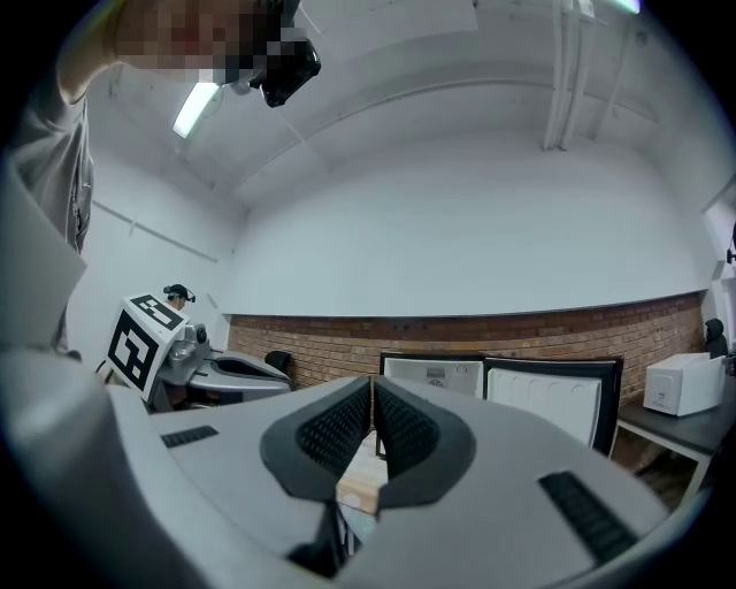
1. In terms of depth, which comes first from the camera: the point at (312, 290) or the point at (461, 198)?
The point at (461, 198)
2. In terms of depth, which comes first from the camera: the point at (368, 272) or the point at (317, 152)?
The point at (368, 272)
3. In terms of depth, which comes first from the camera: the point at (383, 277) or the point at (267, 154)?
The point at (383, 277)
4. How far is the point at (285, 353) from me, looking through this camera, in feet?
4.5 ft
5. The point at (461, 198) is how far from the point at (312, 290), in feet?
4.1 ft
